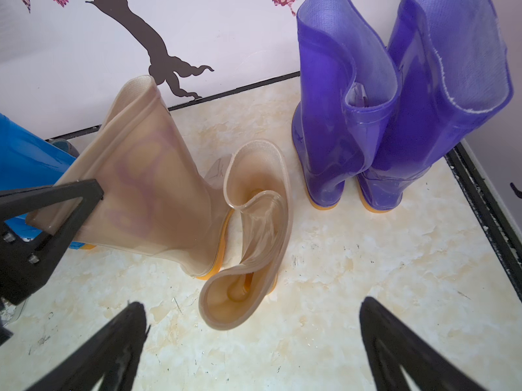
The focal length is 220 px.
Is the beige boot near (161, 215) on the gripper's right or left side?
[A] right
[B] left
B
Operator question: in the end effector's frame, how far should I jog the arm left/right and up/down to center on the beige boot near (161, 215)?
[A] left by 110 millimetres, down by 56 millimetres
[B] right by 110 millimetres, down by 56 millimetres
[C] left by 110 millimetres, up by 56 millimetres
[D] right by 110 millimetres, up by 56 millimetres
A
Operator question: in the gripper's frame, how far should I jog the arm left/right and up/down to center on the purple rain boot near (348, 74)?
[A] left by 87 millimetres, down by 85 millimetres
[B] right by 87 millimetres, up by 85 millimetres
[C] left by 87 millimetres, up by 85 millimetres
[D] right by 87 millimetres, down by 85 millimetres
B
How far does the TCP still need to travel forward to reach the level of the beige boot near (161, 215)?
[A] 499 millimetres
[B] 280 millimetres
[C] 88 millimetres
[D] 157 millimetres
D
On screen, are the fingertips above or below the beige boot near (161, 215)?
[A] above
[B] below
B
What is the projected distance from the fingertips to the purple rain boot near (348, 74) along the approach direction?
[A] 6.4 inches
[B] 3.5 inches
A
